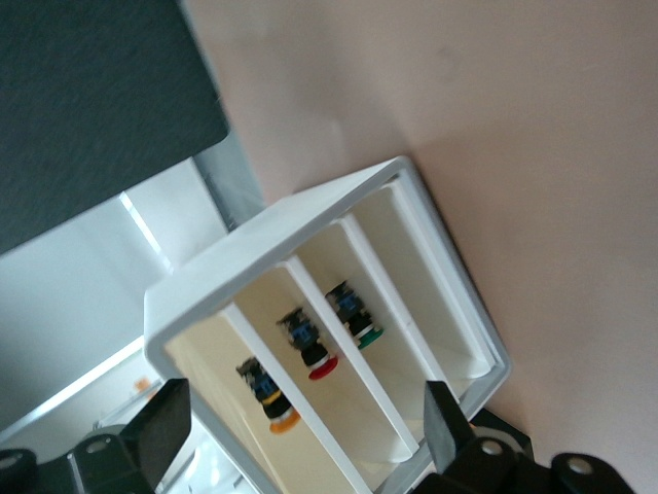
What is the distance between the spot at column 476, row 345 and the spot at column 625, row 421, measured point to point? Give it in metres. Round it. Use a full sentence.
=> Measured point to point, the spot at column 476, row 345 and the spot at column 625, row 421 are 0.15 m apart.
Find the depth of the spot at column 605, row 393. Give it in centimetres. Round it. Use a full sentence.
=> The z-distance from the camera to the spot at column 605, row 393 is 37 cm.
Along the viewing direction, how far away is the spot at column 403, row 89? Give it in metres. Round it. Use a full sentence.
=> The spot at column 403, row 89 appears at a camera distance of 0.35 m.
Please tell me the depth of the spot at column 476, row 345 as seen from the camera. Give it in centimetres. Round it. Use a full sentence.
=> From the viewpoint of this photo, the spot at column 476, row 345 is 45 cm away.
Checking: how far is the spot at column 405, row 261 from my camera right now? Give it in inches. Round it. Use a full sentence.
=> In camera coordinates, the spot at column 405, row 261 has a depth of 18 in.
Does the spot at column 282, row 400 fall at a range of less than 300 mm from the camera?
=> no
